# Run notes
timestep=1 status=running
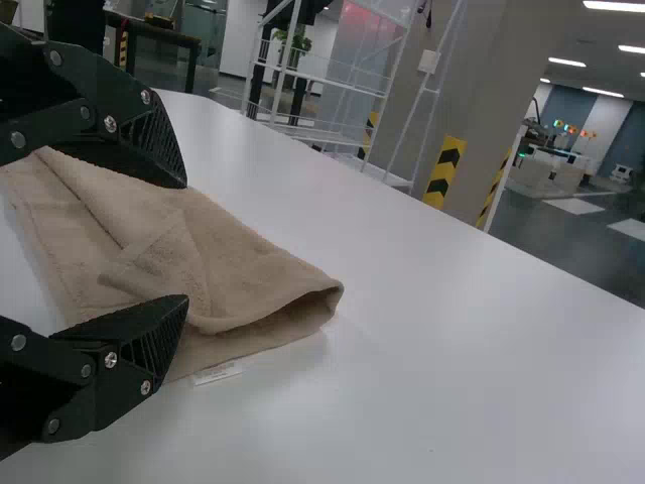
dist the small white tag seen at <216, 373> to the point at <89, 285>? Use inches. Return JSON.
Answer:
{"result_in": 4.5}
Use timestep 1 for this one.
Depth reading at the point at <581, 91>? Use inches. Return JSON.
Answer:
{"result_in": 321.0}
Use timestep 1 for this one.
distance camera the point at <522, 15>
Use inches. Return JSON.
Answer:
{"result_in": 84.1}
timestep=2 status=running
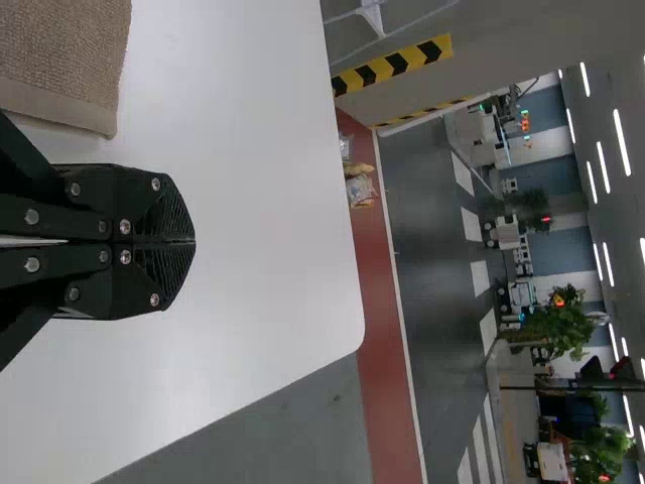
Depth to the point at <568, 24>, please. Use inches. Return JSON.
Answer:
{"result_in": 78.8}
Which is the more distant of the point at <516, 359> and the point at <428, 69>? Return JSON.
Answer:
{"result": "point at <516, 359>"}
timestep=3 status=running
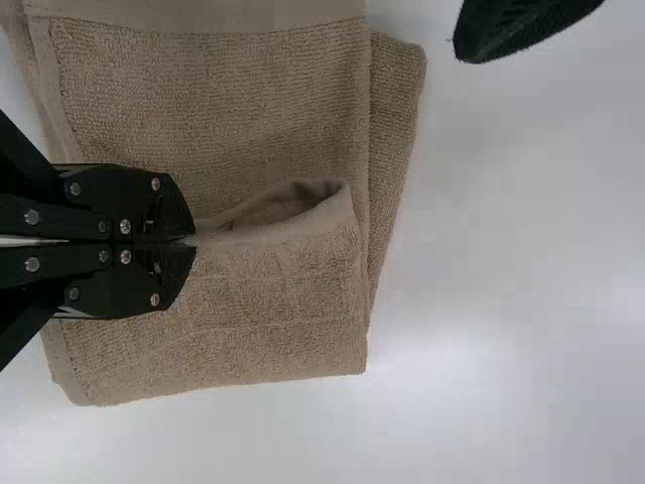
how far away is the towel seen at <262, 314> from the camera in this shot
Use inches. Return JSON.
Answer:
{"result_in": 9.5}
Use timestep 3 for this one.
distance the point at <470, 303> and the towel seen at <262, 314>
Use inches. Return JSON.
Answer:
{"result_in": 6.7}
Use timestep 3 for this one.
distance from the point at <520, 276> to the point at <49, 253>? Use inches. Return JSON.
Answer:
{"result_in": 12.6}
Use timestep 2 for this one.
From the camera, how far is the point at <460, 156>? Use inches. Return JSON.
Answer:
{"result_in": 286.3}
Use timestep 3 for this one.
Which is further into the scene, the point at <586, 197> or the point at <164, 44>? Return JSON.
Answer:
{"result": "point at <586, 197>"}
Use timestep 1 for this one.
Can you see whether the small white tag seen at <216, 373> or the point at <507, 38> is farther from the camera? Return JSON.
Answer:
{"result": "point at <507, 38>"}
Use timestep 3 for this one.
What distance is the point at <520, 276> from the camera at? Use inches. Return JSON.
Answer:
{"result_in": 12.8}
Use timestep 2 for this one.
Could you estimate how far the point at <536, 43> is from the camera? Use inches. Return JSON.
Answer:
{"result_in": 84.1}
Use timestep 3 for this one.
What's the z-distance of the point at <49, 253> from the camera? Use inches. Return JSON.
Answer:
{"result_in": 4.4}
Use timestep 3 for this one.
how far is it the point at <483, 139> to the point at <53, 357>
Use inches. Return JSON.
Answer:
{"result_in": 11.8}
